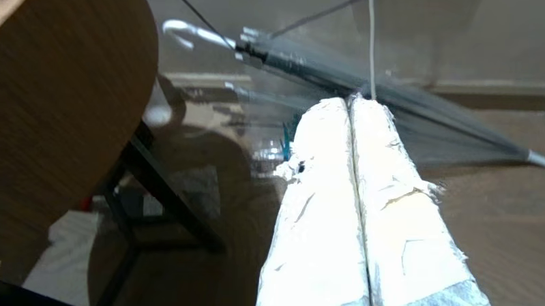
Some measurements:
> Out of point (470, 110) and point (494, 262), which is closer in?
point (494, 262)
> So is point (242, 251) further from the camera than 40 cm, would you say? Write 1 for yes and 0 for no.
1
> Camera-to-point (197, 280) range? Give it in centimetres. Just the number.
77.0
> distance camera point (501, 94)
Give it in centimetres. Just the number.
81.4
> How far is point (446, 43) from me, looking through this camera? Give it in centimetres. Just the number.
72.2
> Camera-to-point (234, 42) range? Give it in centimetres. Just the number.
69.6
> For the log: distance between point (470, 110) and point (446, 43)? Give it in centimetres. Just the number.
19.4
